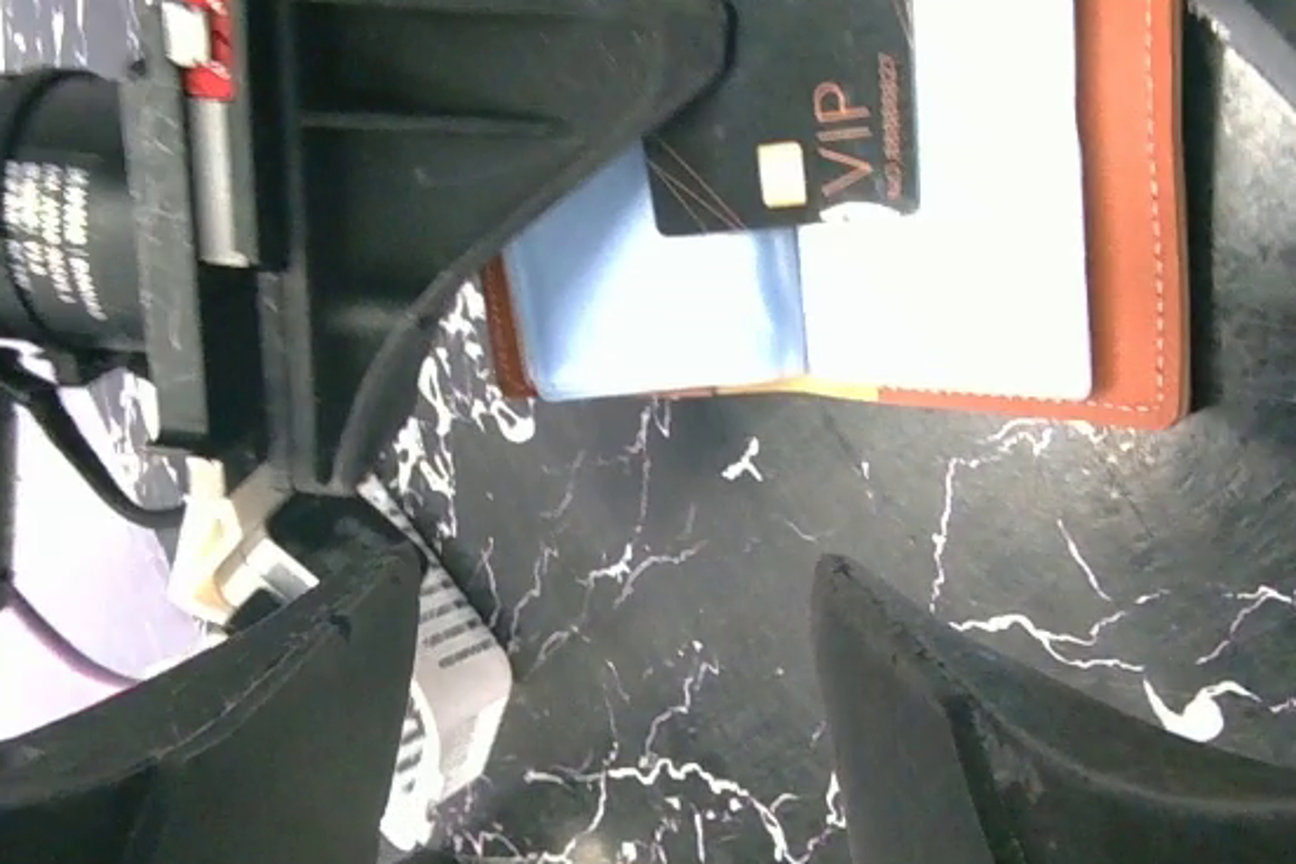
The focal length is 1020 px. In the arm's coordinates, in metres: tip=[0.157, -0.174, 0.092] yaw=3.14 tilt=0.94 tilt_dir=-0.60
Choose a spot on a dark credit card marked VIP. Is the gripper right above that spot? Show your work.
Dark credit card marked VIP: pixel (799, 81)
Going straight down, the gripper lands at: (928, 432)
Offset right in the image ≈ -0.030 m
Offset up in the image ≈ 0.064 m
Image right, in the arm's axes = (cos(yaw), sin(yaw)) = (cos(3.14), sin(3.14)) = (-1.000, 0.002)
Image up, in the arm's axes = (-sin(yaw), cos(yaw)) = (-0.002, -1.000)
Move = offset right × image right + offset up × image up = -0.030 × (-1.000, 0.002) + 0.064 × (-0.002, -1.000) = (0.030, -0.064) m
Goal = tip + move = (0.157, -0.174) + (0.030, -0.064) = (0.187, -0.238) m
Length of the move = √(0.030² + (-0.064)²) = 0.071 m
Lined up (within 0.02 m)? 0.071 ≥ 0.02, so no
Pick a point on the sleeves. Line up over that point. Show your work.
Sleeves: pixel (963, 257)
Going straight down, the gripper lands at: (928, 432)
Offset right in the image ≈ 0.006 m
Offset up in the image ≈ 0.036 m
Image right, in the arm's axes = (cos(yaw), sin(yaw)) = (cos(3.14), sin(3.14)) = (-1.000, 0.002)
Image up, in the arm's axes = (-sin(yaw), cos(yaw)) = (-0.002, -1.000)
Move = offset right × image right + offset up × image up = 0.006 × (-1.000, 0.002) + 0.036 × (-0.002, -1.000) = (-0.006, -0.036) m
Goal = tip + move = (0.157, -0.174) + (-0.006, -0.036) = (0.151, -0.210) m
Length of the move = √((-0.006)² + (-0.036)²) = 0.036 m
Lined up before the move (within 0.02 m)? 0.036 ≥ 0.02, so no
